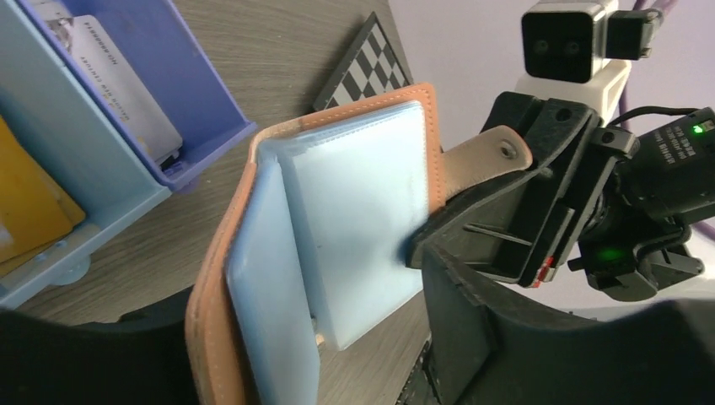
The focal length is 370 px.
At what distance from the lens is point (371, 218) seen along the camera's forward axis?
14.6 cm

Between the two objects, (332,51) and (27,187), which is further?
(332,51)

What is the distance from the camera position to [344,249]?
142 mm

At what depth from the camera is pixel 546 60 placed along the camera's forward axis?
21.0cm

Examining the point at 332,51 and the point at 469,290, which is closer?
the point at 469,290

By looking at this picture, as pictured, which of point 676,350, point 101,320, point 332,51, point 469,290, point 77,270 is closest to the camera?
point 676,350

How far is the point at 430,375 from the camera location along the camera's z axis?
50.2 cm

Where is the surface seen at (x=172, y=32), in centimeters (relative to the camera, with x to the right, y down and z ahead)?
(-10.3, -9.5, 20.1)

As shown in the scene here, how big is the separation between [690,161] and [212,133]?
28.8cm

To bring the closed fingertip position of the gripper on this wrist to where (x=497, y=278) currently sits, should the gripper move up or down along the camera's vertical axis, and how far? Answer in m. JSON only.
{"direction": "down", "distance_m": 0.023}

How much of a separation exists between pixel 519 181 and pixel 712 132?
130mm

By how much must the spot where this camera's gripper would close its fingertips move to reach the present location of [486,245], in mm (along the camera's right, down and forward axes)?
(72, 4, 45)

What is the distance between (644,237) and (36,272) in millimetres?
344

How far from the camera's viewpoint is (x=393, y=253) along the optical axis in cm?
16.1

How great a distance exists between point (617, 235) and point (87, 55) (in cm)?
36.5

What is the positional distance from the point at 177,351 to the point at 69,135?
14.8 cm

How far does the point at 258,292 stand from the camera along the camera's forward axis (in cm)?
8.2

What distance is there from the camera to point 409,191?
0.155 metres

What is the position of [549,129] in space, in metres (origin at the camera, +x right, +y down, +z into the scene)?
(0.098, -0.038, 0.184)

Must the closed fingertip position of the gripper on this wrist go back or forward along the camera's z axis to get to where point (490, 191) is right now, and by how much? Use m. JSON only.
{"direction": "forward", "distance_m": 0.025}

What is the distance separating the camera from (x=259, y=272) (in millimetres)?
84

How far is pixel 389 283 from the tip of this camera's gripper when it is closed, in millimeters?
31

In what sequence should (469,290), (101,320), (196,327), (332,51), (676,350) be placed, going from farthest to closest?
(332,51)
(101,320)
(469,290)
(196,327)
(676,350)

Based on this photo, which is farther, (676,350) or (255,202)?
(255,202)

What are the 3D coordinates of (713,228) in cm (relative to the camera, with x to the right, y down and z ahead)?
(29.8, 2.1, 30.1)

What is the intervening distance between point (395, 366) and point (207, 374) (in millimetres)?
417

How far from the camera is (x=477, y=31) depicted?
704 millimetres
